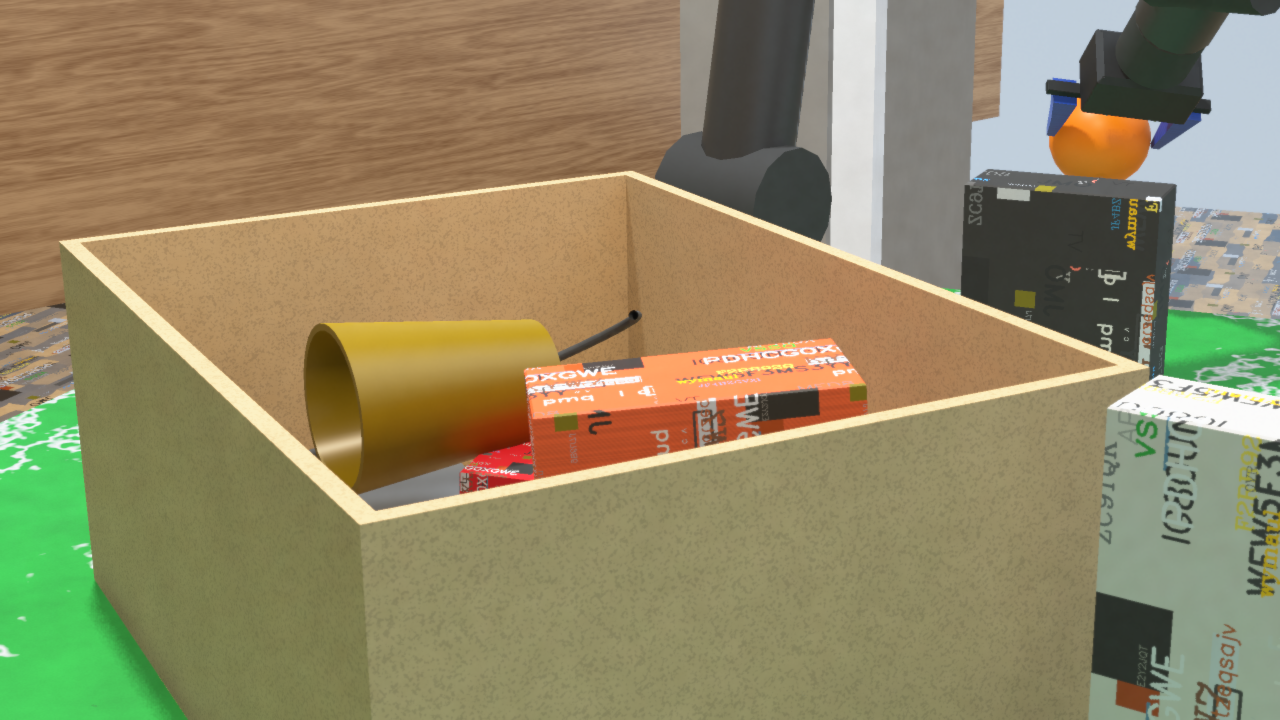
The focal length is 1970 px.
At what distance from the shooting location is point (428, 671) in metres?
0.60

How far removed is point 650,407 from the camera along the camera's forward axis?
2.341 ft

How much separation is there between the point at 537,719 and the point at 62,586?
0.41 m

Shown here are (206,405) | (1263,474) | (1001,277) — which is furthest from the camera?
(1001,277)

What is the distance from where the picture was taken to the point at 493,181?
16.507 feet

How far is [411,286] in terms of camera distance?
3.263ft

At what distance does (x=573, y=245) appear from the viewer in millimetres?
1032

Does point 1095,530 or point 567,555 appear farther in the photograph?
point 1095,530

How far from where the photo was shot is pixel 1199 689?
0.63 meters

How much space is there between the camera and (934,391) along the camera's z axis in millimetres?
816

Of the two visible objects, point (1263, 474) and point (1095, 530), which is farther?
point (1095, 530)

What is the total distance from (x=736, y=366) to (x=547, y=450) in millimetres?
85

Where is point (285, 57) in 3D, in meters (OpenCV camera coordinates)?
(-0.820, -0.700, 4.556)

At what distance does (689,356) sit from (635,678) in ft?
0.56

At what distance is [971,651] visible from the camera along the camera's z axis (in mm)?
703

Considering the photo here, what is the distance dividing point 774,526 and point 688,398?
86mm

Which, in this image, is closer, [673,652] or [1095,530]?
[673,652]

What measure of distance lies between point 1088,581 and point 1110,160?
2.375ft

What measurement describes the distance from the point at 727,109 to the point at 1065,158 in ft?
1.29

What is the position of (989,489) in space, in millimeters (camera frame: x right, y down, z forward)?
(122, 45, 687)

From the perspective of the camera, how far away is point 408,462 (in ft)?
2.65

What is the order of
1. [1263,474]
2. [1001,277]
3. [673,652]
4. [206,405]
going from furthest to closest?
[1001,277] > [206,405] > [673,652] > [1263,474]

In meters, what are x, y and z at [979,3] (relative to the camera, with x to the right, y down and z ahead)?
(1.056, -1.109, 6.126)
